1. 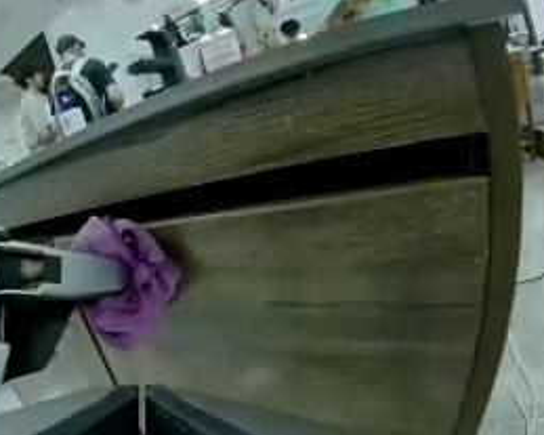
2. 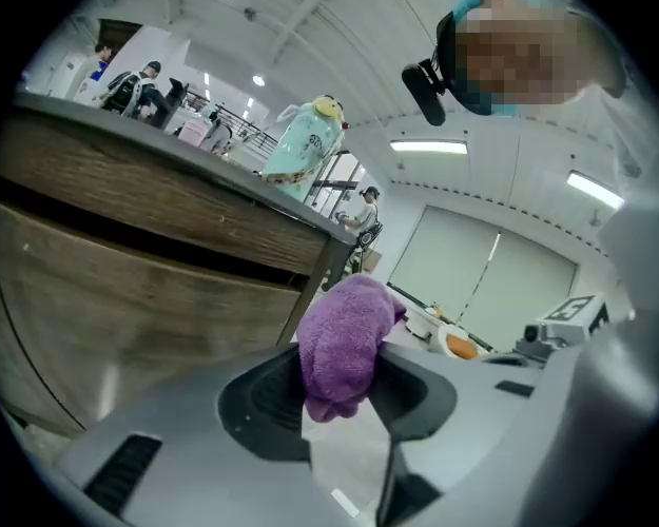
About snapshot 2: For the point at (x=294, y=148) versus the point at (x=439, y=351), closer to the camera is the point at (x=294, y=148).
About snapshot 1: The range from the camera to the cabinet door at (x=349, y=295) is 22.0 cm.
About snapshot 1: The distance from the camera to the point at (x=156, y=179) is 21.6 cm.
